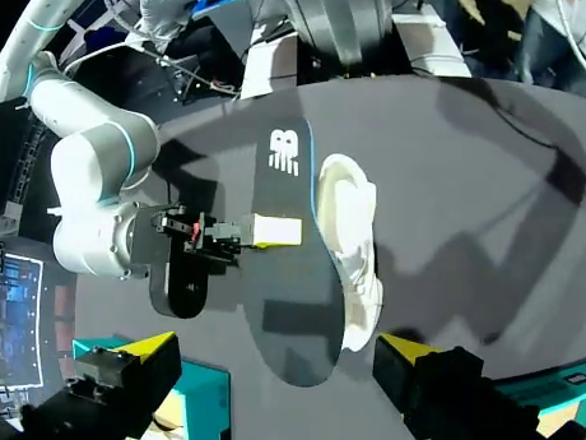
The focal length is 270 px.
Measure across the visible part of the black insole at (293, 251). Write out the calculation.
True span ≈ 7.9 cm
Edge pixels: (239, 262), (324, 246)
Apparent span = √((324 - 239)² + (262 - 246)²) = 86 px
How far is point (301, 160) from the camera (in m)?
0.247
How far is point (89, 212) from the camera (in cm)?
28.2
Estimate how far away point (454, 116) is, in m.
0.419
